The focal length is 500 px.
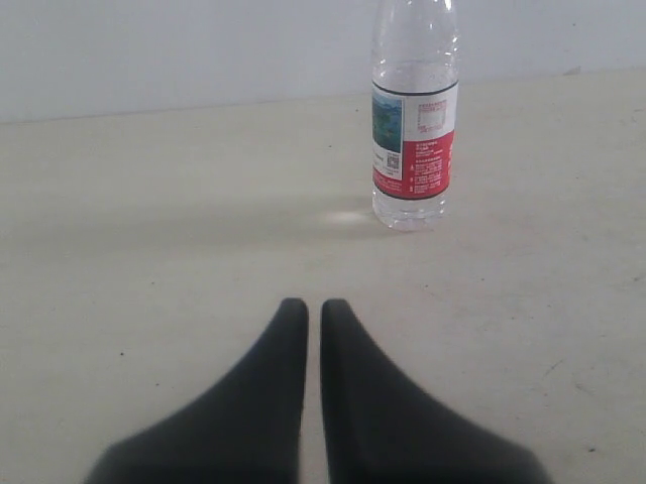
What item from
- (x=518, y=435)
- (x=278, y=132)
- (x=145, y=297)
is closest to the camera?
(x=518, y=435)

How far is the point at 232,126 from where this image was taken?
631 millimetres

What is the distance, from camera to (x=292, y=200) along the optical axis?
0.484 metres

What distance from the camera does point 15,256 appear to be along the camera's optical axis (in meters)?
0.441

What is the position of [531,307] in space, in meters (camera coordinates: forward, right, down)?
(0.353, 0.148, 0.062)

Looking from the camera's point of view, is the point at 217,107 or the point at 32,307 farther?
the point at 217,107

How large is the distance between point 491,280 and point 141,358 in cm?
25.7

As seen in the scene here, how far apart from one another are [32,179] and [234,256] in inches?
11.30

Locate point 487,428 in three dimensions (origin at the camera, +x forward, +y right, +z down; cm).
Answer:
(28.3, 9.4, 11.8)

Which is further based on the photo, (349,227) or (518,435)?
(349,227)

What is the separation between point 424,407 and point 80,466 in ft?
0.923

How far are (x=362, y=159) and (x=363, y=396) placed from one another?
1.568 feet

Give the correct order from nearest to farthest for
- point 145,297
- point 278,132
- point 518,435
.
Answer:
point 518,435 → point 145,297 → point 278,132

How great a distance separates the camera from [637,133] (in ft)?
1.790

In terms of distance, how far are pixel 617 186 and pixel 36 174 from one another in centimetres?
60.0

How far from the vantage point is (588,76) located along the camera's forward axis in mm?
681

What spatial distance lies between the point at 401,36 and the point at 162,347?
0.898 feet

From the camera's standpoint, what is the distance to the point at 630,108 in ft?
1.959

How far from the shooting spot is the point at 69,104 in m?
0.688

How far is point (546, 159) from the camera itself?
51.3 centimetres

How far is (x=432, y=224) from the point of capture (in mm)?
436

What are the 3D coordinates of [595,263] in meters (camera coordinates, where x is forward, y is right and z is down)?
(0.384, 0.210, 0.034)

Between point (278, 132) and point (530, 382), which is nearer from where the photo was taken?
point (530, 382)
